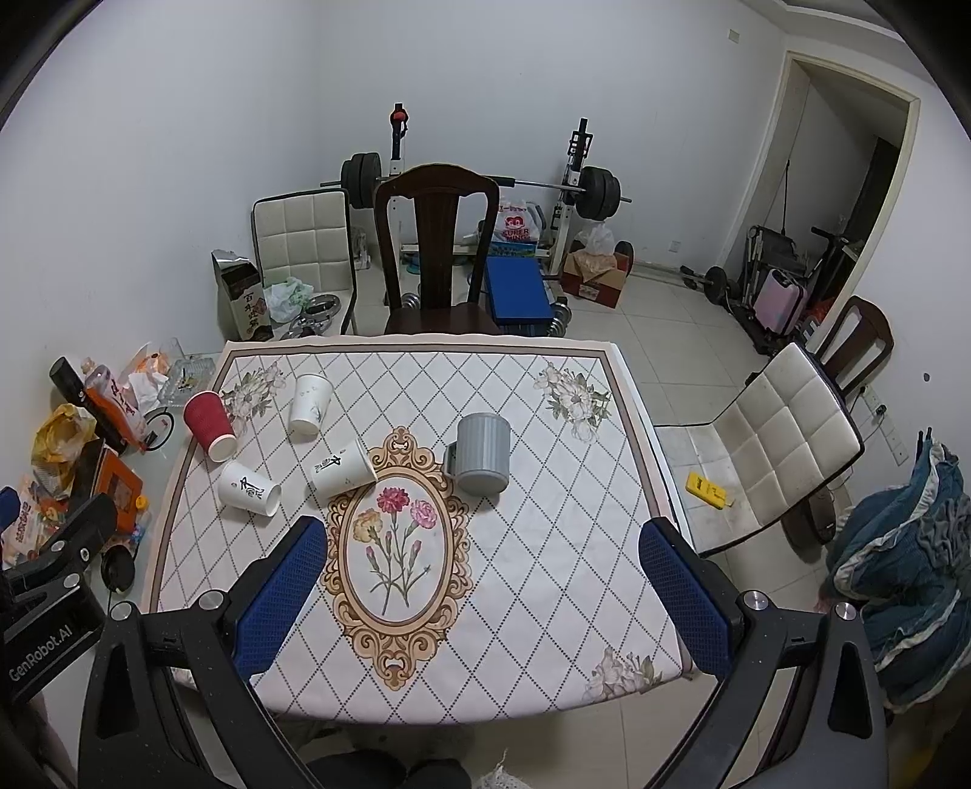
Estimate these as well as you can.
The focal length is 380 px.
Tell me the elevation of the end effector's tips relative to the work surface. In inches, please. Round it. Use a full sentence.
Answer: The fingertips are 15 inches off the work surface.
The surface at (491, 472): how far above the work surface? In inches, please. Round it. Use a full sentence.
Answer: Relative to the work surface, the height of the surface at (491, 472) is 3 inches.
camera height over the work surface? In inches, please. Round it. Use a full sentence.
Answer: The lens's height over the work surface is 20 inches.
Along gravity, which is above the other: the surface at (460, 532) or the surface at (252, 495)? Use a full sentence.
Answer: The one that's higher is the surface at (252, 495).
